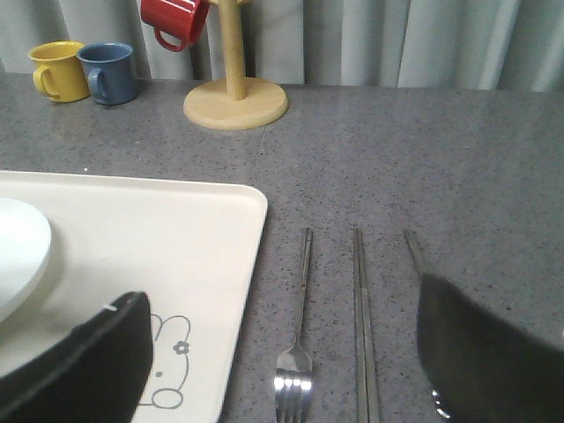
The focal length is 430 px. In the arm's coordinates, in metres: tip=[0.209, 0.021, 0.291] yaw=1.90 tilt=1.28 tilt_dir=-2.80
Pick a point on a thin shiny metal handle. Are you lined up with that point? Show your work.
Thin shiny metal handle: pixel (308, 233)
Spot straight below the gripper: below the image
Gap right in the image ≈ 0.014 m
Gap up in the image ≈ 0.233 m
Image right, in the arm's axes = (cos(yaw), sin(yaw)) = (cos(1.90), sin(1.90)) = (-0.323, 0.946)
Image up, in the arm's axes = (-sin(yaw), cos(yaw)) = (-0.946, -0.323)
Move = gap right × image right + gap up × image up = 0.014 × (-0.323, 0.946) + 0.233 × (-0.946, -0.323) = (-0.225, -0.062) m
New position = tip + move = (0.209, 0.021) + (-0.225, -0.062) = (-0.016, -0.041) m
Distance to move = √((-0.225)² + (-0.062)²) = 0.233 m
Lined up (within 0.02 m)? 0.233 ≥ 0.02, so no
